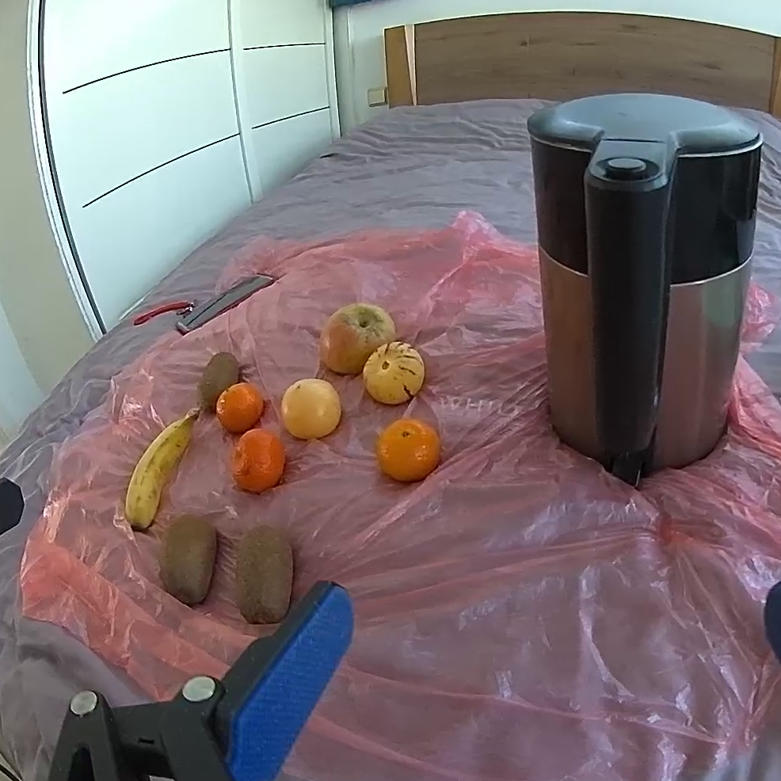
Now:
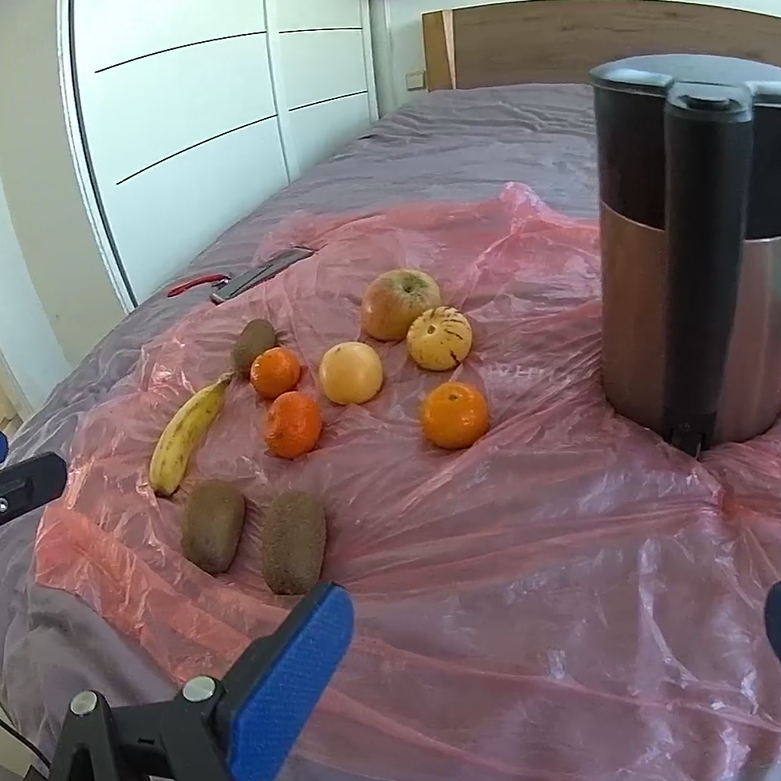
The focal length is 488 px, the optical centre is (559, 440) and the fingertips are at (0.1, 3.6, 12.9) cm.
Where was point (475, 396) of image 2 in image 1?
[427, 432]
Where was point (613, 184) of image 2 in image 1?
[549, 231]
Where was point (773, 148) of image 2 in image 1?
[701, 196]
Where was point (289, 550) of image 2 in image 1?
[260, 582]
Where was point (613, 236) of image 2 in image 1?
[550, 278]
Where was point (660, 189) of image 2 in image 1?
[584, 247]
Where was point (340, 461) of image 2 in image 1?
[304, 495]
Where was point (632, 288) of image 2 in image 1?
[569, 328]
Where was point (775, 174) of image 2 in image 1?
[704, 219]
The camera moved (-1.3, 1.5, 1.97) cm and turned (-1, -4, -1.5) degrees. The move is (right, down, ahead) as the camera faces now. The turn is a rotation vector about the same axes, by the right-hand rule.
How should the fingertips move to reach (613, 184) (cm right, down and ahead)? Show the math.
In image 1: (549, 231)
Lens distortion: too large to triangulate
Depth by eye ~ 23.1 cm
Right of the camera ~ 2.9 cm
Down from the camera ~ -13.5 cm
Offset = (right, down, depth) - fingertips = (2.9, -13.5, 23.1) - (0.1, 3.6, 12.9) = (2.8, -17.1, 10.2) cm
Between the fingers? no
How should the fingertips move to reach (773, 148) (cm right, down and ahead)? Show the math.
In image 1: (701, 196)
Lens distortion: too large to triangulate
Depth by eye ~ 17.3 cm
Right of the camera ~ 9.5 cm
Down from the camera ~ -13.0 cm
Offset = (right, down, depth) - fingertips = (9.5, -13.0, 17.3) - (0.1, 3.6, 12.9) = (9.4, -16.6, 4.4) cm
Between the fingers? no
